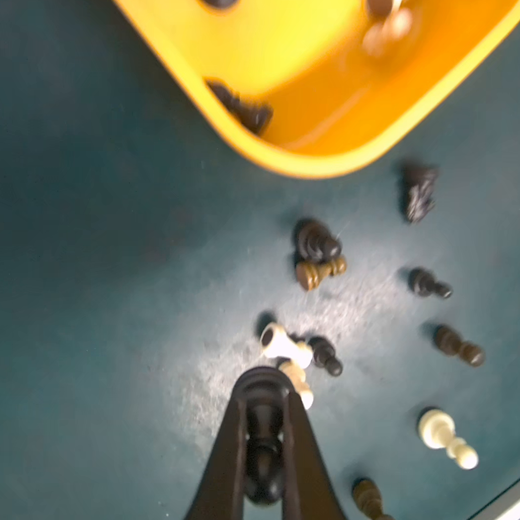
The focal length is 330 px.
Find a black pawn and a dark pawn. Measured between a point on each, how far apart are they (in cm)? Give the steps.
Black pawn: at (319, 247), depth ~ 17.0 cm
Dark pawn: at (325, 354), depth ~ 18.6 cm
Gap in the image plane ~ 5.7 cm
Depth gap = 18.6 - 17.0 = 1.6 cm
Distance = sqrt(gap in the image plane**2 + depth gap**2) = sqrt(5.7**2 + 1.6**2) = 5.9 cm
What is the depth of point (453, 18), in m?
0.17
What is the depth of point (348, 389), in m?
0.20
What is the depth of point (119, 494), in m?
0.18
